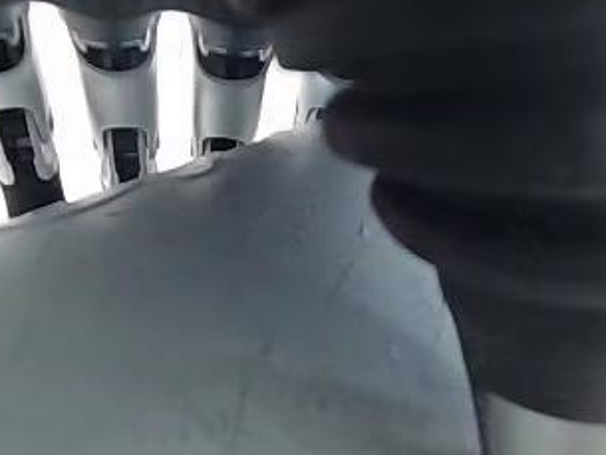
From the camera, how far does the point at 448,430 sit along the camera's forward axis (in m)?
0.10

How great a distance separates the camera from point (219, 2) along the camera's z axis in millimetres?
82

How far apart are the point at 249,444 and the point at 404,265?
0.150 feet

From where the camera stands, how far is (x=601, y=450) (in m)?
0.07

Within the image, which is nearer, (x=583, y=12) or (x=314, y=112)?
(x=583, y=12)

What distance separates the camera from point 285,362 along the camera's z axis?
3.91 inches

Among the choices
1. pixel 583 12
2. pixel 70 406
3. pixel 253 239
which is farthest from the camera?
pixel 253 239

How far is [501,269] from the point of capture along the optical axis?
63 millimetres

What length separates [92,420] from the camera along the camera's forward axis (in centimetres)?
8.6

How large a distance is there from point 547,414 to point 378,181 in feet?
0.11

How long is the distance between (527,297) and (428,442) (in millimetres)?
46

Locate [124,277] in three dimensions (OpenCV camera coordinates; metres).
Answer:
(-0.030, 0.008, 0.098)

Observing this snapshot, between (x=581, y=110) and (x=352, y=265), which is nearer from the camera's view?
(x=581, y=110)

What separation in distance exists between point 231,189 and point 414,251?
1.91 inches

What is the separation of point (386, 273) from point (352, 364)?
2.0 centimetres

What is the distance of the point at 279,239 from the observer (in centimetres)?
10.9

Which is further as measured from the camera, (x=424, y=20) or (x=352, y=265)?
(x=352, y=265)

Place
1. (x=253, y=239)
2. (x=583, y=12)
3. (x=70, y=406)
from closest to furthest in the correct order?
(x=583, y=12), (x=70, y=406), (x=253, y=239)

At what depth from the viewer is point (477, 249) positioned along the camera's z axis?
64 millimetres

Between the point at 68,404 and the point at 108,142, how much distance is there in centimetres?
7.8

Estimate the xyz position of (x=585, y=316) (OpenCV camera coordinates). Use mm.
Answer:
(29, 9, 63)

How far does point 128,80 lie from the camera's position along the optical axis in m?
0.13

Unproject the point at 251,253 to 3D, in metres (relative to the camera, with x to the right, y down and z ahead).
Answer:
(-0.009, 0.005, 0.106)
